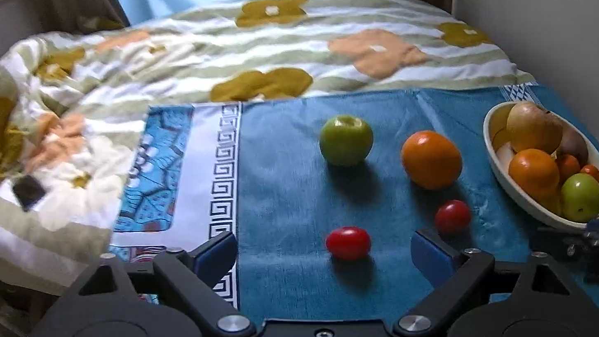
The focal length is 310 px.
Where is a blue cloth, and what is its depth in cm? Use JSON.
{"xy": [289, 168], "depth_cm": 31.0}
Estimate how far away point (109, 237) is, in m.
0.433
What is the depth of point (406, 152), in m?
0.277
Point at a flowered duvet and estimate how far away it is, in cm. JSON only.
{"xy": [247, 57], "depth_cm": 83.0}
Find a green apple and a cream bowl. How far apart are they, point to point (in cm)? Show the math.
Green apple: at (346, 140), depth ~ 28.3 cm
Cream bowl: at (499, 164), depth ~ 27.2 cm
Offset in the image plane ~ 15.5 cm
Depth offset = 28.3 - 27.2 = 1.1 cm
Distance = sqrt(offset in the image plane**2 + depth offset**2) = sqrt(15.5**2 + 1.1**2) = 15.5 cm
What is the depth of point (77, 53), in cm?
81.9
